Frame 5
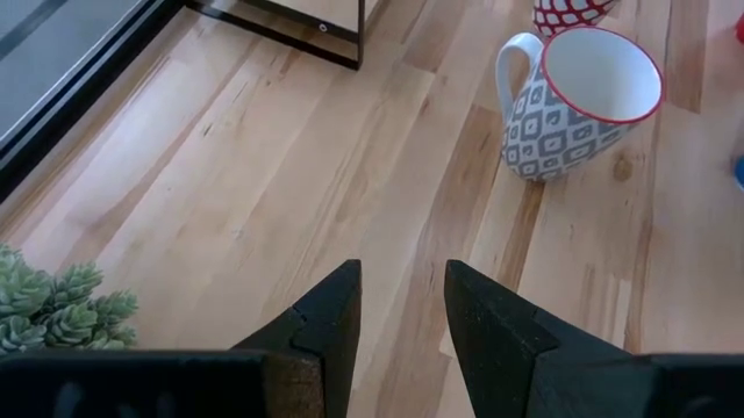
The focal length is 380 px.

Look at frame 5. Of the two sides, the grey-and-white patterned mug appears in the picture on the right.
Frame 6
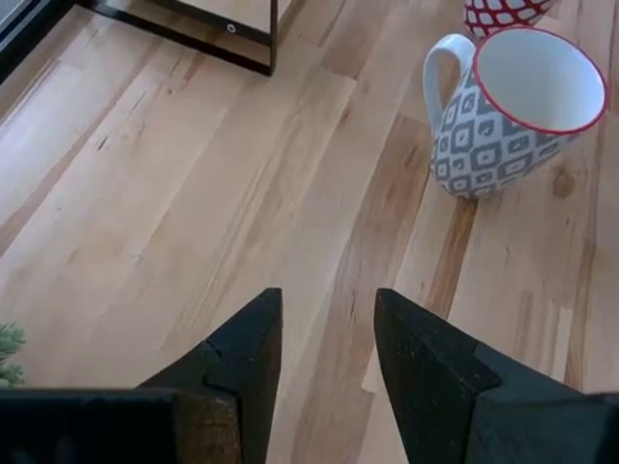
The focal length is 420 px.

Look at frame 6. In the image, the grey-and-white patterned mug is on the right.
